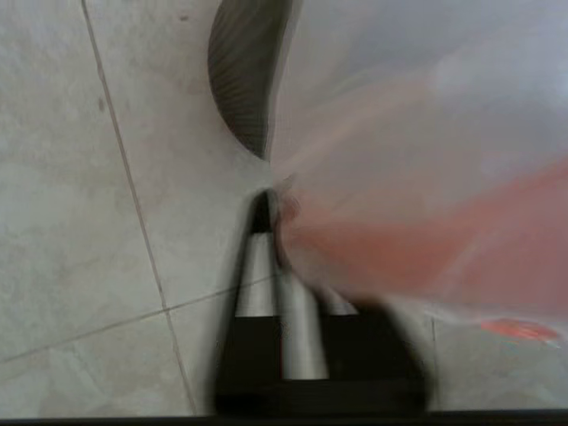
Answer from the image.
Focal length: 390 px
Find the distance between the spot at pixel <148, 387> and the spot at pixel <234, 191>. [millimetres]
Answer:
209
How far into the scene is the spot at pixel <168, 282>, counting from the camera (millimetres)?
Answer:
352
How much distance lies between the spot at pixel <162, 379> and the spot at pixel <168, 282>, point to point (millimetres)?
Answer:
102
What's the distance from my viewpoint to the spot at pixel <162, 379> (millimetres)?
Answer:
369
